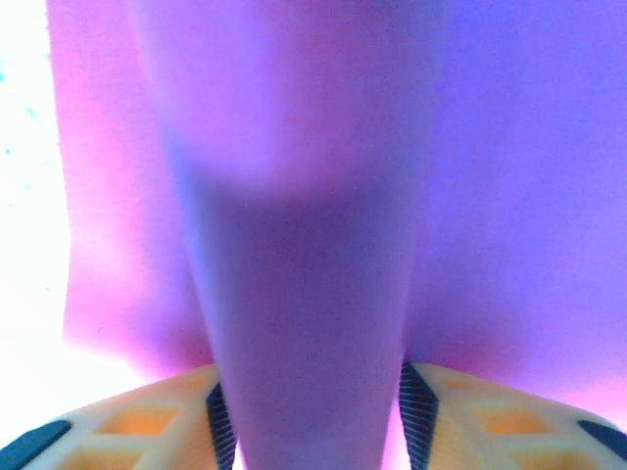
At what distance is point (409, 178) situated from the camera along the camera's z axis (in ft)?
0.228

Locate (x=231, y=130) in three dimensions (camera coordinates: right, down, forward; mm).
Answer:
(-14, -18, 63)

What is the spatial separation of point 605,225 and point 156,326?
10.0 centimetres

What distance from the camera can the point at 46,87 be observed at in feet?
0.228

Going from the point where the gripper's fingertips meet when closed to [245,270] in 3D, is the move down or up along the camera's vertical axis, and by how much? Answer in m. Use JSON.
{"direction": "up", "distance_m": 0.029}

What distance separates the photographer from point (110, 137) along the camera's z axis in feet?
0.239

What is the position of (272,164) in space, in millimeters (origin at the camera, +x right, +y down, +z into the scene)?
(-7, -12, 64)

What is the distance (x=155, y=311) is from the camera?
0.088 meters

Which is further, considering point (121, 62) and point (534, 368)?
point (534, 368)

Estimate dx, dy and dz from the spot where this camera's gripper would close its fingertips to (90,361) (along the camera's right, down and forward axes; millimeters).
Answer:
(-58, -3, 3)

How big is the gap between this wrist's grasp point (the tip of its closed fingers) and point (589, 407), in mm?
70

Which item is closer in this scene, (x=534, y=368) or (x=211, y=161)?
(x=211, y=161)

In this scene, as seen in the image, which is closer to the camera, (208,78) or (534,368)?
(208,78)

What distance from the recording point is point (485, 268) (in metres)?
0.081

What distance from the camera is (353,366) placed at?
0.080 m

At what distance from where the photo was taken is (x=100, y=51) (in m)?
0.067

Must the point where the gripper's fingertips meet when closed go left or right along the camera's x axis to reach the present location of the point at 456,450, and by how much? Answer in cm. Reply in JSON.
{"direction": "right", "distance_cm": 2.0}

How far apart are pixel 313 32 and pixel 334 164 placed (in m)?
0.020

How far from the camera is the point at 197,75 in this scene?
0.200ft

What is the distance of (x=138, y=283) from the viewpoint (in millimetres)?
85

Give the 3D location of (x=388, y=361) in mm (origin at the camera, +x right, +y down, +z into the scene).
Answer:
(17, 28, 86)

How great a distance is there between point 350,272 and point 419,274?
0.018 m

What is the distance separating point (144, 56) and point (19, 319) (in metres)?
0.072

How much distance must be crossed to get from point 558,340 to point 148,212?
9.6 cm

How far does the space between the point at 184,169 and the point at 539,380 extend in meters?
0.095
